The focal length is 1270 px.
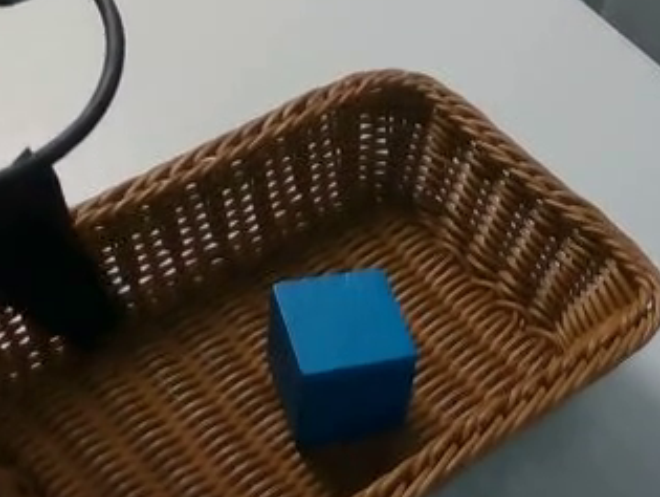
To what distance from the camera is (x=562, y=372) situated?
515mm

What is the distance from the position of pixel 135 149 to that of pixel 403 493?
280 millimetres

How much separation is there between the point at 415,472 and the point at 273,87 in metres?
0.303

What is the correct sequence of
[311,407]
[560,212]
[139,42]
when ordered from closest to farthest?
[311,407]
[560,212]
[139,42]

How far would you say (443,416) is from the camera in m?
0.564

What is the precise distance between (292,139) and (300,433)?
0.146 meters

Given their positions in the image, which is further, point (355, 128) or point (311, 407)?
point (355, 128)

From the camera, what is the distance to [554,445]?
56.7 cm

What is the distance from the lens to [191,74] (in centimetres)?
71.7

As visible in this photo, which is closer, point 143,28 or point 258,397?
point 258,397

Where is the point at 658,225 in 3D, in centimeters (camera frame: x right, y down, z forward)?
(17.2, -1.2, 66.7)

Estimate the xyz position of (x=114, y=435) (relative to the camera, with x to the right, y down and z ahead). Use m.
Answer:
(-0.092, 0.080, 0.543)

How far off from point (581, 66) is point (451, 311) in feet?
0.711

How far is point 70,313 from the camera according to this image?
530mm

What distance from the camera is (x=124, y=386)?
0.561 metres

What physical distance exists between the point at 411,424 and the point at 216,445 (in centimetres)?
8.6

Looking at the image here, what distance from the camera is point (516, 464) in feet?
1.834

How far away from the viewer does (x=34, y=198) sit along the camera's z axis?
46.9 centimetres

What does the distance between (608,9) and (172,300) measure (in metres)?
0.406

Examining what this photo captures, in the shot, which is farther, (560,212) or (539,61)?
(539,61)

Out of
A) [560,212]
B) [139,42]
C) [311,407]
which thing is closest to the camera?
[311,407]

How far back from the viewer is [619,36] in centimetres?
77.1

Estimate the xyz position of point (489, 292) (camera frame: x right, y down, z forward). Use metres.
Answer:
(0.077, 0.021, 0.615)
